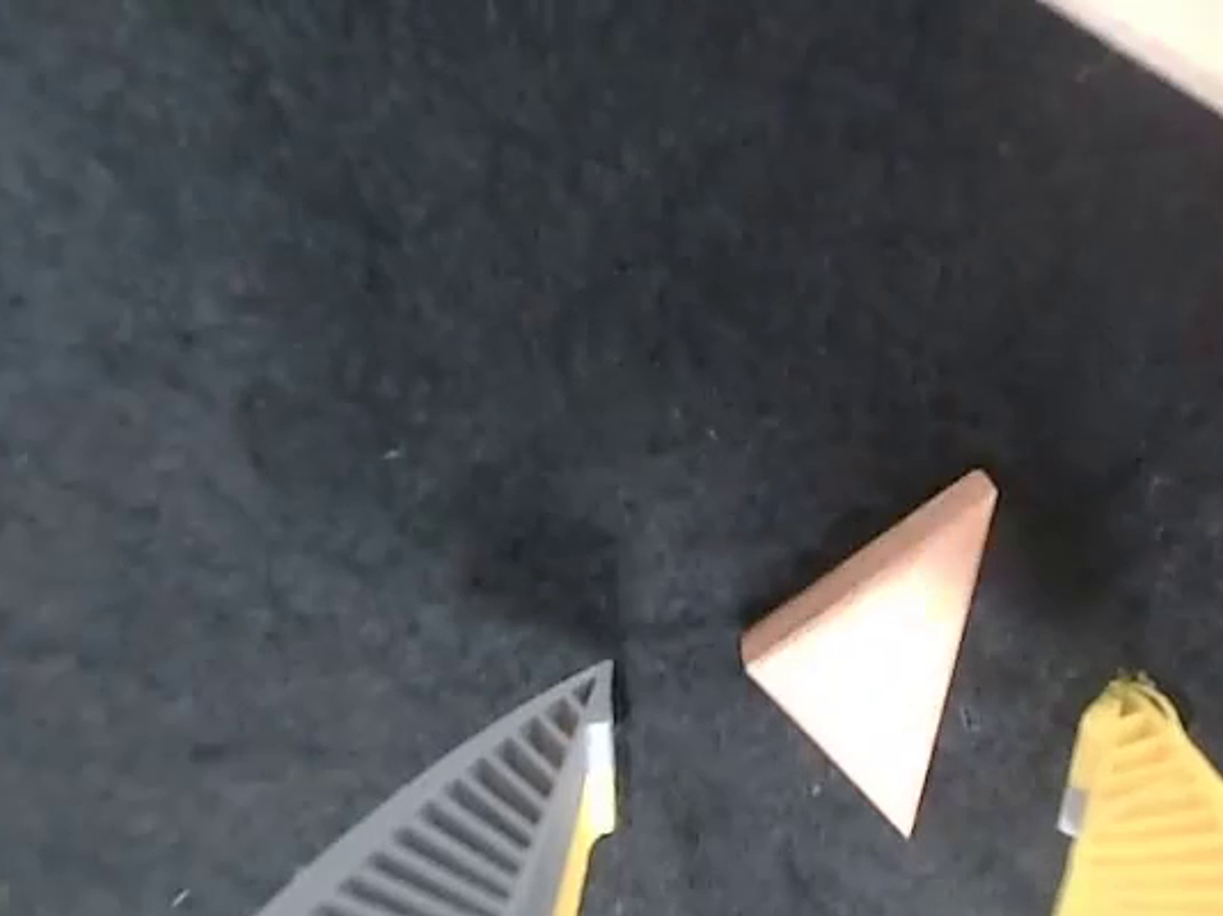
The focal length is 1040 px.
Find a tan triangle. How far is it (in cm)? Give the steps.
Pixel: (855, 653)
Edges: (776, 611), (956, 656)
Apparent span = sqrt((956 - 776)^2 + (656 - 611)^2) = 186 px
Real span: about 2.2 cm
Depth = focal length * real span / apparent span = 1040 * 2.2 / 186 = 12.3 cm
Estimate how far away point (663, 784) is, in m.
0.134
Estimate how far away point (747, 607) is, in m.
0.124
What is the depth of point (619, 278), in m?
0.110
